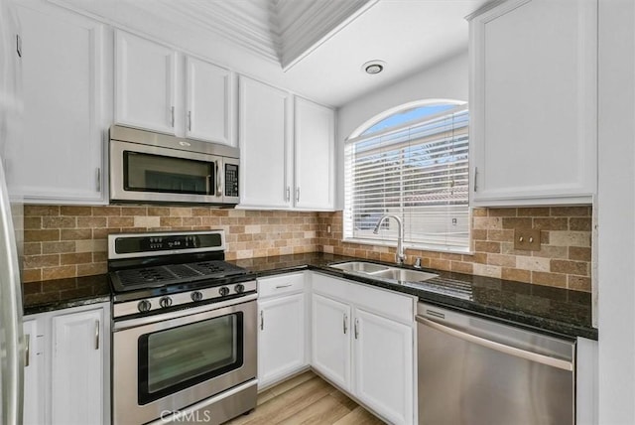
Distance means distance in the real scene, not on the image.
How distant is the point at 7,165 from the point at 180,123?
1.35 m

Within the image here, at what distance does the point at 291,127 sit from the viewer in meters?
2.54

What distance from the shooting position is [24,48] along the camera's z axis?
1434 mm

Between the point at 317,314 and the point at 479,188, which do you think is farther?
the point at 317,314

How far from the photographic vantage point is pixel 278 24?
198 cm

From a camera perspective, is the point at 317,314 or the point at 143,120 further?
the point at 317,314

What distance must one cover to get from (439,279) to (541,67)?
3.97 feet

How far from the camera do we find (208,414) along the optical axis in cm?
173

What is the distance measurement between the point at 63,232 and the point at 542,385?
2.62 meters

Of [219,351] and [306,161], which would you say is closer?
[219,351]

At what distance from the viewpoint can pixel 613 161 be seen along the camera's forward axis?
22.8 inches

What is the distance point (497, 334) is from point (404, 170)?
1.45 meters

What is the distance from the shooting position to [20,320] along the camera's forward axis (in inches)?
23.6

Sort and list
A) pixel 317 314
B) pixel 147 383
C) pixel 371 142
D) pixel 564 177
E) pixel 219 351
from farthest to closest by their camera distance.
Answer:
pixel 371 142, pixel 317 314, pixel 219 351, pixel 147 383, pixel 564 177

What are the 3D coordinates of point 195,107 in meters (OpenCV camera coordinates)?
(-0.85, -0.73, 1.99)

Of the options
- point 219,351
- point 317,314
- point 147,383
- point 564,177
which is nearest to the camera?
point 564,177

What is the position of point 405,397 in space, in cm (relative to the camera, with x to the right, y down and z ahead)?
(50, 106, 163)

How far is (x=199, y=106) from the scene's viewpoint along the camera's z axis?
2004 millimetres

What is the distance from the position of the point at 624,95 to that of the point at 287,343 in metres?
2.22

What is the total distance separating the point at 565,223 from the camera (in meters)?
1.52

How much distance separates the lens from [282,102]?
2467mm

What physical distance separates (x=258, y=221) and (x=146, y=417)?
5.24ft

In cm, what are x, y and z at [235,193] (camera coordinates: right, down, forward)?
(-61, -15, 213)
